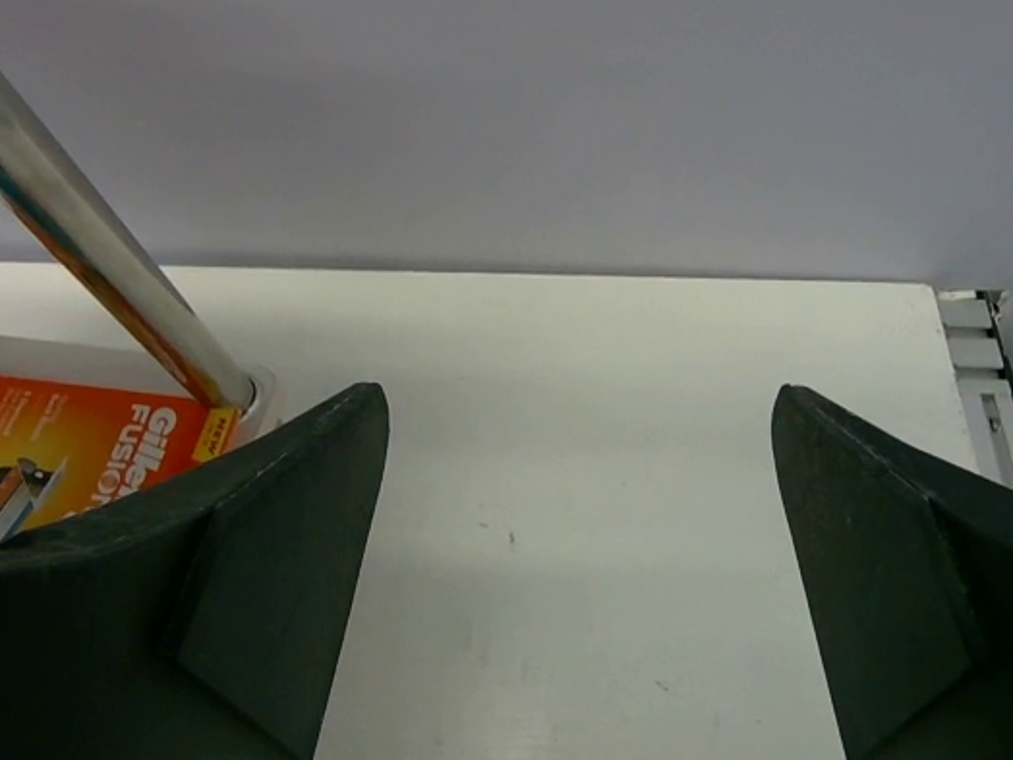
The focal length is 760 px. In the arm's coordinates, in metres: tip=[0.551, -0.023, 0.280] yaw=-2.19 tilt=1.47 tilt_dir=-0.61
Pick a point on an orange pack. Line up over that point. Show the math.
Orange pack: at (57, 451)
Spot straight below the gripper: (588, 647)
Offset right in the image ≈ -0.240 m
Offset up in the image ≈ 0.065 m
Image right, in the arm's axes = (cos(yaw), sin(yaw)) = (cos(-2.19), sin(-2.19)) = (-0.580, -0.814)
Image up, in the arm's axes = (-sin(yaw), cos(yaw)) = (0.814, -0.580)
Move = offset right × image right + offset up × image up = -0.240 × (-0.580, -0.814) + 0.065 × (0.814, -0.580) = (0.192, 0.158) m
Goal = tip + move = (0.551, -0.023) + (0.192, 0.158) = (0.743, 0.135) m
Length of the move = √(0.192² + 0.158²) = 0.249 m
Lined up to begin with (within 0.02 m)? 0.249 ≥ 0.02, so no
